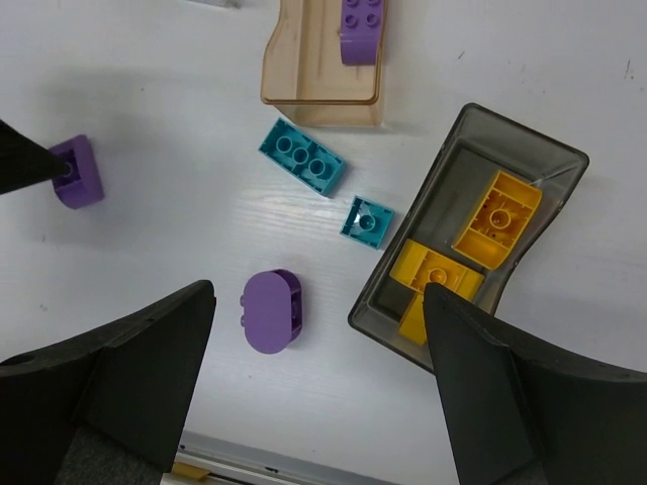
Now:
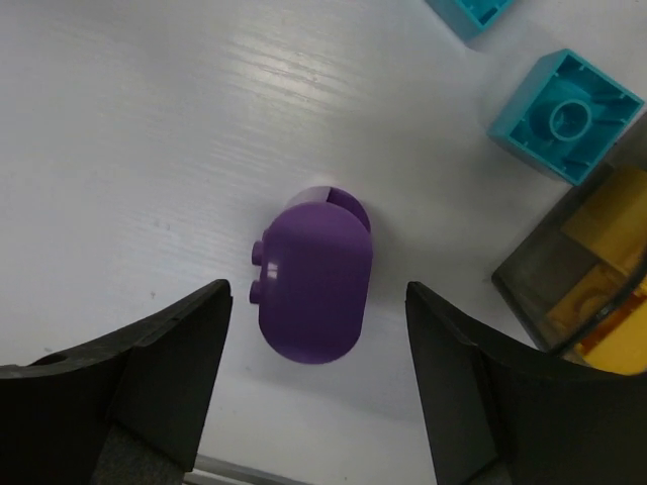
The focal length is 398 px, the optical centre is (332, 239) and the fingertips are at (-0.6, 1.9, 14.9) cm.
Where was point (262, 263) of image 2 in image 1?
[244, 305]
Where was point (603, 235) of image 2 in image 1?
[399, 272]
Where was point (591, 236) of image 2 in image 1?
[395, 274]
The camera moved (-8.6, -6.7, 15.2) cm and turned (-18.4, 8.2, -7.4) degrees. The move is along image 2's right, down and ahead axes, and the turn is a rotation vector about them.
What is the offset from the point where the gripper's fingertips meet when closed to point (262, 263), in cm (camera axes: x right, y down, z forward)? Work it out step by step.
Same point in image 1: (244, 305)
Lens distortion: small
Without the rotation = (244, 305) rotated by (18.4, -8.2, 7.4) degrees = (181, 160)
Parallax in y = 160 - 263 = -103 px
Pixels from centre = 160 - 239 = -79 px
Depth = (focal length * move down - pixels from centre * move ahead) / parallax = (398 * (-6.7) - (-79) * 15.2) / (-103) = (-2666.6 - (-1200.8)) / (-103) = -1465.8 / (-103) = 14.2 cm
Right of the camera = (x - centre x) * depth / focal length = (262 - 332) * 14.2 / 398 = -2.5 cm
Down from the camera = (y - centre y) * depth / focal length = (263 - 239) * 14.2 / 398 = 0.9 cm
Offset = (right, down, depth) - fingertips = (-2.5, 0.9, 14.2) - (-0.6, 1.9, 14.9) = (-1.9, -1.0, -0.7) cm
Between the fingers? maybe
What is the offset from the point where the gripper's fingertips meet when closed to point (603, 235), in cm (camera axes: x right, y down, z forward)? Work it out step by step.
Same point in image 1: (399, 272)
Lens distortion: small
Without the rotation = (399, 272) rotated by (18.4, -8.2, 7.4) degrees = (345, 148)
Parallax in x = 345 - 603 = -258 px
Pixels from centre = 345 - 332 = 13 px
Depth = (focal length * move right - pixels from centre * move ahead) / parallax = (398 * (-8.6) - 13 * 15.2) / (-258) = (-3422.8 - 197.6) / (-258) = -3620.4 / (-258) = 14.0 cm
Right of the camera = (x - centre x) * depth / focal length = (603 - 332) * 14.0 / 398 = 9.5 cm
Down from the camera = (y - centre y) * depth / focal length = (235 - 239) * 14.0 / 398 = -0.1 cm
Offset = (right, down, depth) - fingertips = (9.5, -0.1, 14.0) - (-0.6, 1.9, 14.9) = (10.1, -2.0, -0.9) cm
Between the fingers? no
